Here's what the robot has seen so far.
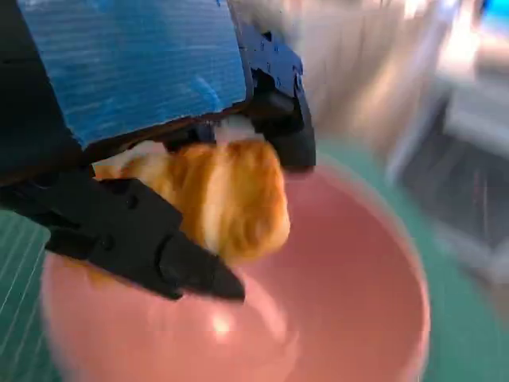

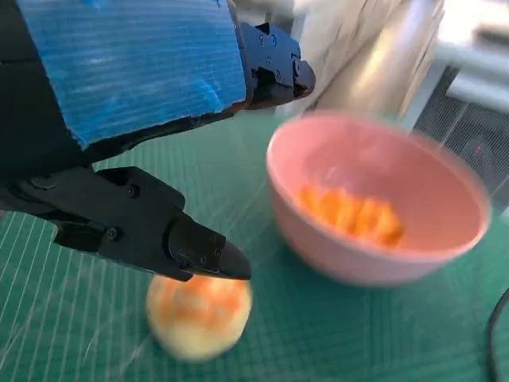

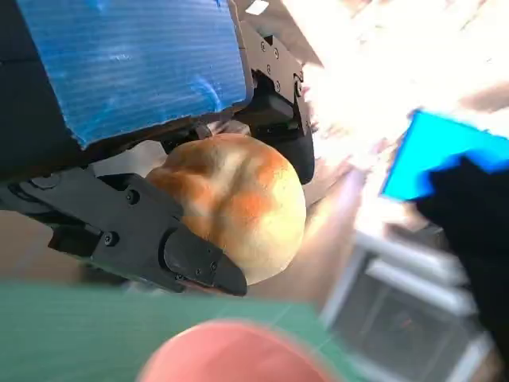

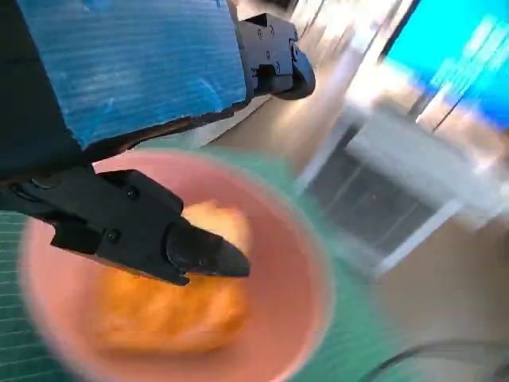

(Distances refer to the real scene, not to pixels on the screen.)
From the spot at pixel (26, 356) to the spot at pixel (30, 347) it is 0.5 centimetres.
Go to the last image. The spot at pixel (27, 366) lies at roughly 19.6 centimetres from the camera.
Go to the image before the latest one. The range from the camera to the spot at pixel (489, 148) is 106.0 centimetres.
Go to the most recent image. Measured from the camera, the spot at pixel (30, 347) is 20.3 centimetres away.
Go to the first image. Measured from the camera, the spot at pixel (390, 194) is 44.0 centimetres away.
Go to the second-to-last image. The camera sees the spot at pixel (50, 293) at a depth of 43.0 centimetres.
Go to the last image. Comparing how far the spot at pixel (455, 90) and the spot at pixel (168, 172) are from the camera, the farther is the spot at pixel (455, 90).
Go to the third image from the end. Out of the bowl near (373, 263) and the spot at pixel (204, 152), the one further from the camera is the spot at pixel (204, 152).
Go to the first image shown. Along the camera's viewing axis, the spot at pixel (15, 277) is 22.4 centimetres out.
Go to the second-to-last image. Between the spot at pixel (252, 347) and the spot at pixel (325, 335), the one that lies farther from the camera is the spot at pixel (325, 335).
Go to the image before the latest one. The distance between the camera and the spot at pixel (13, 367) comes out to 31.9 centimetres.
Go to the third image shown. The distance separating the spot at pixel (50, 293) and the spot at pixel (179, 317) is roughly 18.1 centimetres.
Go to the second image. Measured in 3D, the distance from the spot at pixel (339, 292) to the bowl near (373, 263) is 8.8 centimetres.
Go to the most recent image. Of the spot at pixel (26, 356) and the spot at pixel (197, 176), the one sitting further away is the spot at pixel (197, 176).
